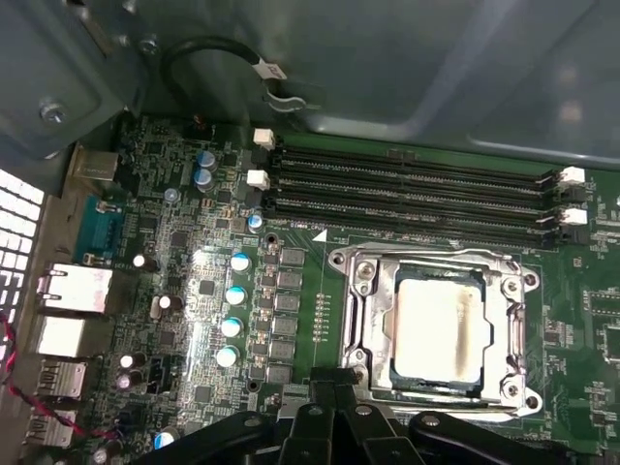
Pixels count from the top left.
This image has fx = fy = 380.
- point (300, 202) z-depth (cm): 18.9
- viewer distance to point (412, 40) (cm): 13.5
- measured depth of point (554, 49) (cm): 12.8
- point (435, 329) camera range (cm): 17.3
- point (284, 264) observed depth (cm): 17.9
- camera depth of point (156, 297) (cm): 17.3
